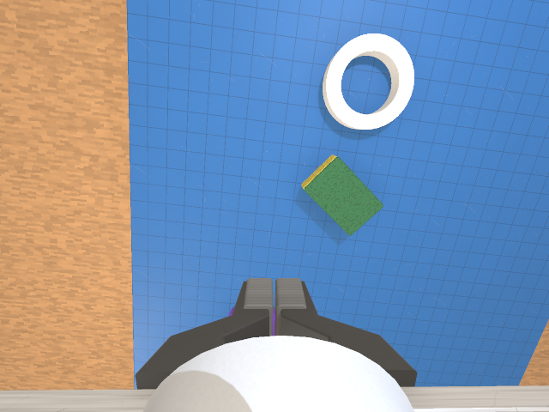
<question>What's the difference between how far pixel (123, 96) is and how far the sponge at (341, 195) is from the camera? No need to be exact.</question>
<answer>Close to 68cm.</answer>
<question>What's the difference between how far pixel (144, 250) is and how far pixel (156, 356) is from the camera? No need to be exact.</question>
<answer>Close to 37cm.</answer>
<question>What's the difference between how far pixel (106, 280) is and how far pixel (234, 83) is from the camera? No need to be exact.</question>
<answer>Close to 90cm.</answer>
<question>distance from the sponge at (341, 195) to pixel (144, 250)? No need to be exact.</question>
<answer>32cm or so.</answer>
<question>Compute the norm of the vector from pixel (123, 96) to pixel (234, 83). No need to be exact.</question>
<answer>Looks like 91cm.</answer>
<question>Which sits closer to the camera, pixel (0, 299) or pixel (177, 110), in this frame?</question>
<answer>The closer one is pixel (177, 110).</answer>
